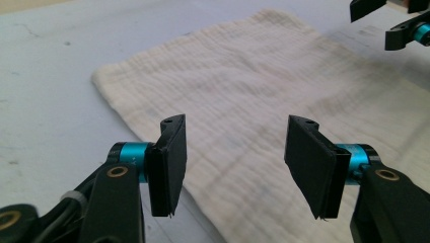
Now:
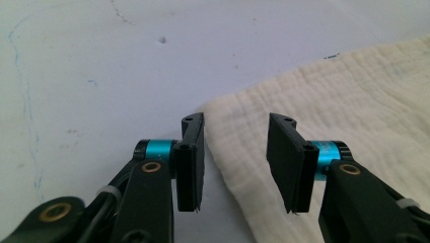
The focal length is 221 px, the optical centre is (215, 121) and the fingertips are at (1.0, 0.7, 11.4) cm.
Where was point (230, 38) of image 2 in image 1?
[117, 35]
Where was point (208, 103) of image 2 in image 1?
[97, 69]
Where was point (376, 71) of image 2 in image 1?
[218, 37]
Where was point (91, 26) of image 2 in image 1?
[9, 42]
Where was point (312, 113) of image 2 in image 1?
[171, 65]
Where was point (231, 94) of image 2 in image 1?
[115, 63]
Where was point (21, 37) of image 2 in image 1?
out of view
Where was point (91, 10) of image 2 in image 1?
[8, 33]
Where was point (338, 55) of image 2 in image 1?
[191, 32]
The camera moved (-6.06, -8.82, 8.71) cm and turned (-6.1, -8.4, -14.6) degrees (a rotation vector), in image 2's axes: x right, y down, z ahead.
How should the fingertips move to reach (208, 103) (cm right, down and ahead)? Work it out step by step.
Match in image 1: (97, 69)
Lens distortion: small
Without the rotation = (97, 69) rotated by (6.1, 8.4, 14.6) degrees = (151, 24)
Shift in y = 24 - 103 = -79 px
Pixels from centre = 24 - 121 = -97 px
Depth = (focal length * move down - pixels from centre * move ahead) / shift = (221 * (-8.82) - (-97) * 8.71) / (-79) = (-1949.22 - (-844.87)) / (-79) = -1104.35 / (-79) = 14.0 cm
Right of the camera = (x - centre x) * depth / focal length = (208 - 215) * 14.0 / 221 = -0.4 cm
Down from the camera = (y - centre y) * depth / focal length = (103 - 121) * 14.0 / 221 = -1.1 cm
Offset = (right, down, depth) - fingertips = (-0.4, -1.1, 14.0) - (1.0, 0.7, 11.4) = (-1.4, -1.8, 2.6) cm
Between the fingers? no
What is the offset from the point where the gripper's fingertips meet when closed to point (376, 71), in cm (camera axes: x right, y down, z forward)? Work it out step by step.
Match in image 1: (218, 37)
Lens distortion: small
Without the rotation = (218, 37) rotated by (6.1, 8.4, 14.6) degrees = (277, 15)
Shift in x = 277 - 376 = -99 px
Pixels from centre = 277 - 215 = 62 px
Depth = (focal length * move right - pixels from centre * move ahead) / shift = (221 * (-6.06) - 62 * 8.71) / (-99) = (-1339.26 - 540.02) / (-99) = -1879.28 / (-99) = 19.0 cm
Right of the camera ≈ 14.1 cm
Down from the camera ≈ -4.4 cm
Offset = (right, down, depth) - fingertips = (14.1, -4.4, 19.0) - (1.0, 0.7, 11.4) = (13.1, -5.1, 7.6) cm
Between the fingers? no
